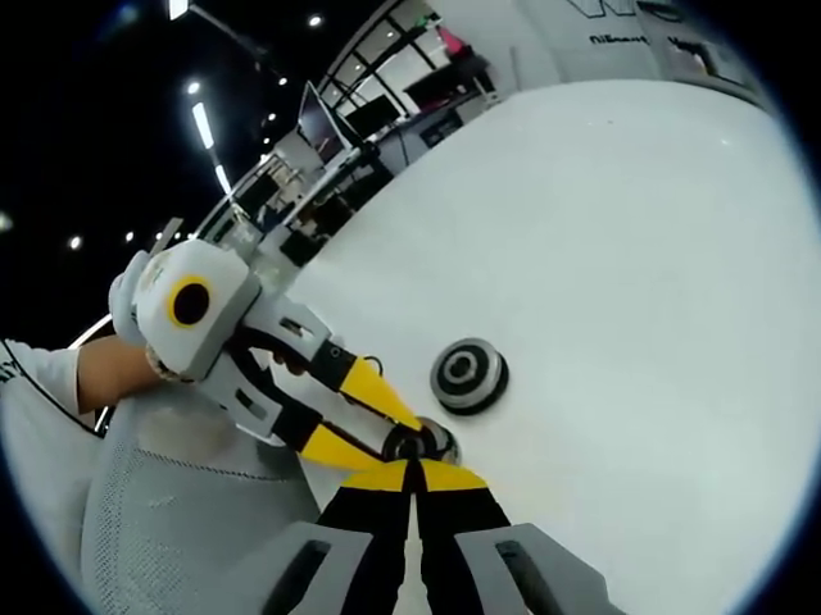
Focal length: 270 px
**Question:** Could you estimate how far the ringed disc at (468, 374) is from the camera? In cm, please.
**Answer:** 13.8 centimetres

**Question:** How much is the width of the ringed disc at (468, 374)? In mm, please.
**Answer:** 41 millimetres

